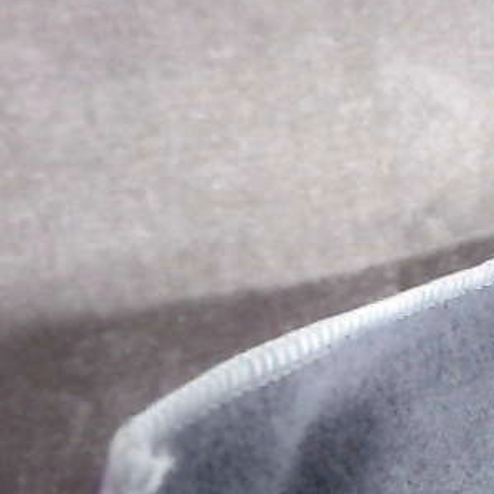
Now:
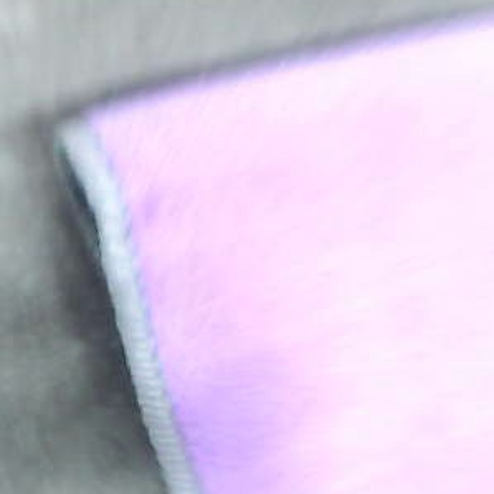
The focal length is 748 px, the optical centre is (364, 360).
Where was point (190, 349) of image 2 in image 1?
out of view
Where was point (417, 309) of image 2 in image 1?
out of view
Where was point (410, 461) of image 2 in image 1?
out of view
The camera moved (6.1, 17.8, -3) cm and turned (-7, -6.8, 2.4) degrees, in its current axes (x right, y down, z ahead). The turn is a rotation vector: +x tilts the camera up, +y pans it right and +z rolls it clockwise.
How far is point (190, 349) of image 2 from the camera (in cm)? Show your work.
In image 1: out of view, so can't triangulate
Depth ≈ 16.6 cm
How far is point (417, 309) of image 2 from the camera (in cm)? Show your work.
In image 1: out of view, so can't triangulate
Depth ≈ 20.2 cm
